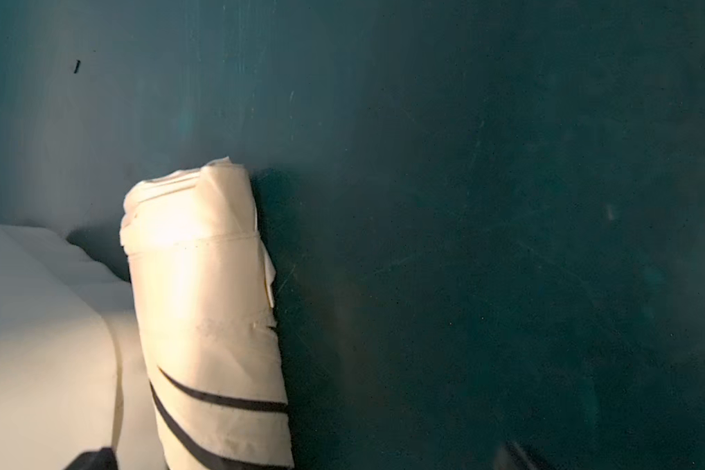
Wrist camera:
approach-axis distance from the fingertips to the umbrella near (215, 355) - 5.5cm
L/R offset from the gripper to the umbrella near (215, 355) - left: 3.0cm
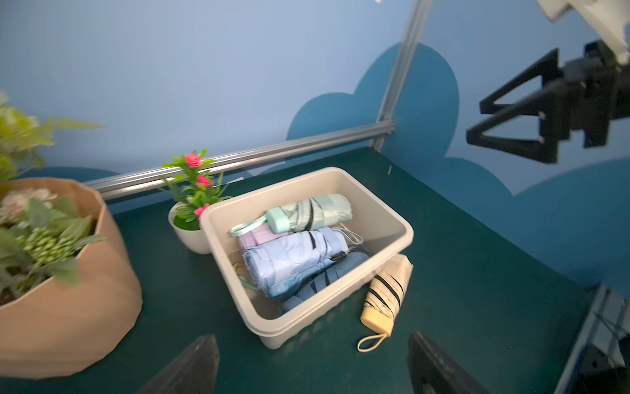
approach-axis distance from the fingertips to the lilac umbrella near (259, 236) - 23.4cm
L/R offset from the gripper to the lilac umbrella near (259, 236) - left: 8.1cm
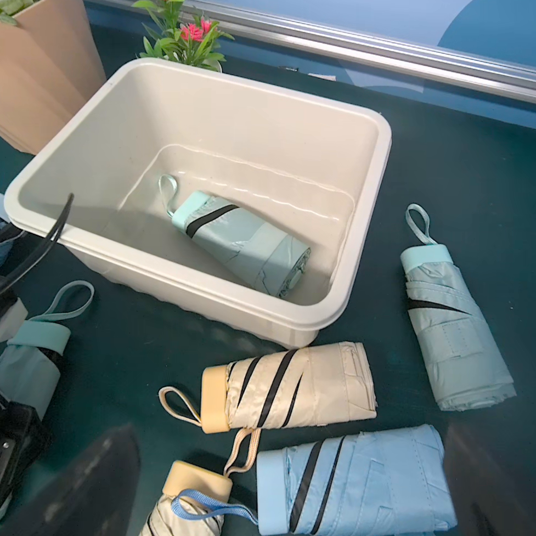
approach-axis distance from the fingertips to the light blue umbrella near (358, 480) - 13.2cm
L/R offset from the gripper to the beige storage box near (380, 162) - right: 8.6cm
